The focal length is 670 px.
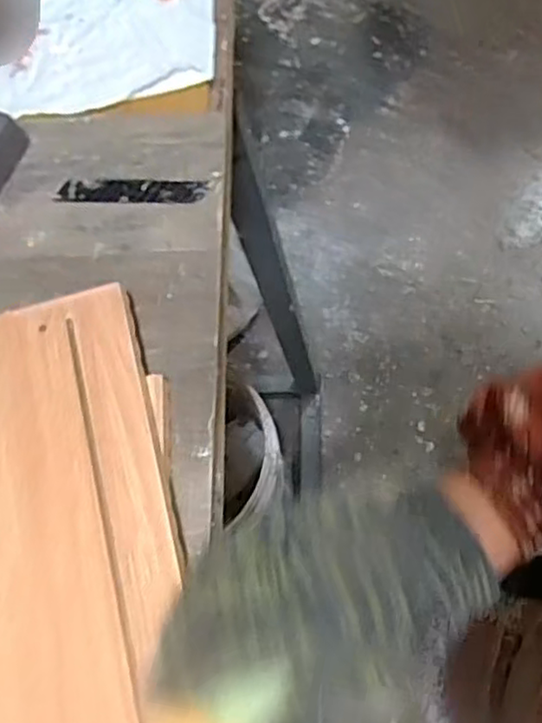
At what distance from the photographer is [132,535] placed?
13.58 inches

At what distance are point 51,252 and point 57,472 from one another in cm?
15.1

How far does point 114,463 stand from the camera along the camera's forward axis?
0.36 metres

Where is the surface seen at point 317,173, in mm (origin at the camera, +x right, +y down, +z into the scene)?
(105, -378, 1444)

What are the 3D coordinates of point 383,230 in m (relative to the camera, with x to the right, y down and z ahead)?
(0.232, -0.253, 1.365)

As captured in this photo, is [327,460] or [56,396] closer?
[56,396]

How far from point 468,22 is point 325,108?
358 millimetres

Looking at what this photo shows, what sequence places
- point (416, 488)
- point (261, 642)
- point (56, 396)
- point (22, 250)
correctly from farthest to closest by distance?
point (416, 488) > point (22, 250) > point (56, 396) > point (261, 642)

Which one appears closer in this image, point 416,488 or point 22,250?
point 22,250

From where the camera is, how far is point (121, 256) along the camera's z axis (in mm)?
438

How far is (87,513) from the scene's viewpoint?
13.88 inches

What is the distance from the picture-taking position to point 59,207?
1.497 feet

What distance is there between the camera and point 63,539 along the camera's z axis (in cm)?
34.8

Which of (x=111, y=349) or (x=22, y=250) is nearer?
(x=111, y=349)

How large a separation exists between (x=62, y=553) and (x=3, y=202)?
0.24m

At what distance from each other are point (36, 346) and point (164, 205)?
121mm

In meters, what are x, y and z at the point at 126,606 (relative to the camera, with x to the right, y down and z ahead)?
(-0.071, 0.124, 0.330)

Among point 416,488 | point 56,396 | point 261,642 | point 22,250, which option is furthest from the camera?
point 416,488

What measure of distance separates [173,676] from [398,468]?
0.98 meters

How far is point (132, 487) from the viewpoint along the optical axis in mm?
355

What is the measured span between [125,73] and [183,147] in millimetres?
81

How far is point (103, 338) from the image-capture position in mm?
385

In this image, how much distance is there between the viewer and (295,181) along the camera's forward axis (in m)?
1.43
